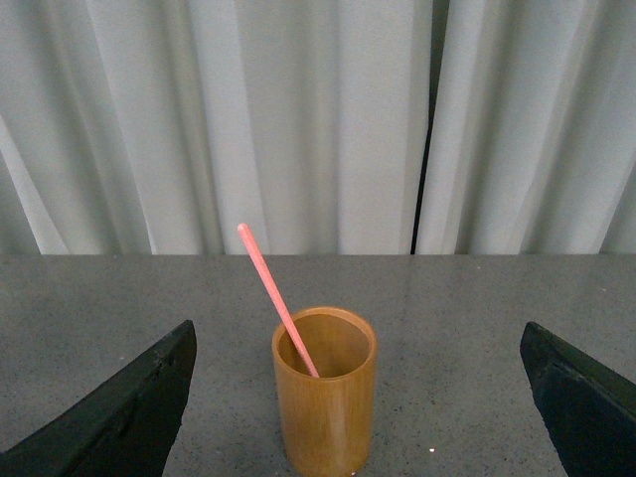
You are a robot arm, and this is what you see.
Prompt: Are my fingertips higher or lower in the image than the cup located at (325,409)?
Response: higher

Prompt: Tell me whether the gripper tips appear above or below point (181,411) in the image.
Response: above

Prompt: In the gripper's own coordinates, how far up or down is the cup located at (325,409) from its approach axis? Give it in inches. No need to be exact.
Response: down by 7

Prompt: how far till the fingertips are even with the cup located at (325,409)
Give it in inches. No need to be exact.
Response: 5

